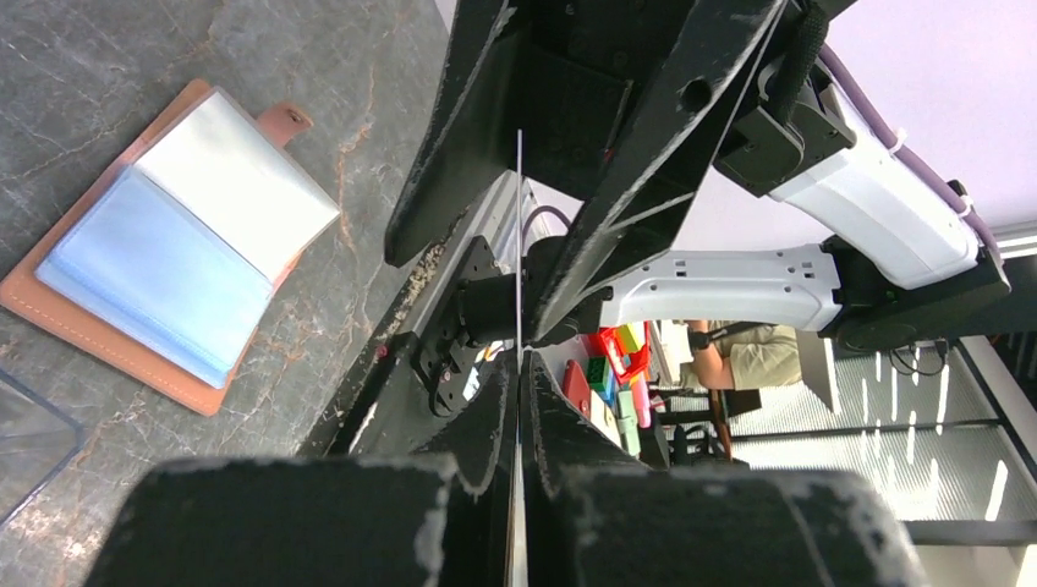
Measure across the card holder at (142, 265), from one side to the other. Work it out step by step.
True size ≈ 6.8 cm
Edge pixels: (126, 333), (201, 221)
Size in the image = √((201 - 126)² + (333 - 221)²) = 135 px
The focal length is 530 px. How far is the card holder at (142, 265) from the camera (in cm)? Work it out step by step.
Depth = focal length × true size / size in the image = 530 × 6.8 / 135 = 26.7 cm
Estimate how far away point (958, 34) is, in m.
0.60
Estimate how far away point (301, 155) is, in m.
0.36
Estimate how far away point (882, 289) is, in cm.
41.1
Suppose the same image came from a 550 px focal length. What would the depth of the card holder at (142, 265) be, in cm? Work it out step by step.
Depth = focal length × true size / size in the image = 550 × 6.8 / 135 = 27.7 cm
